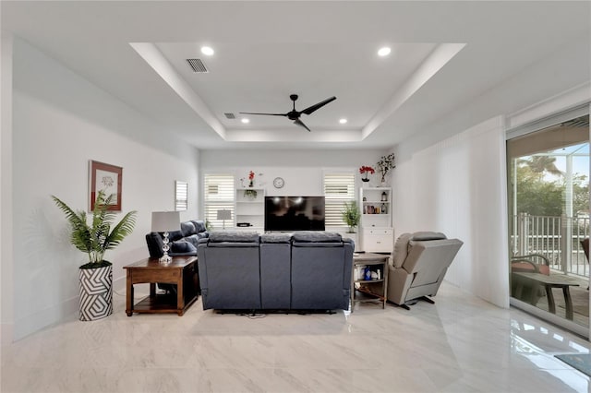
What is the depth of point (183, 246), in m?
4.21
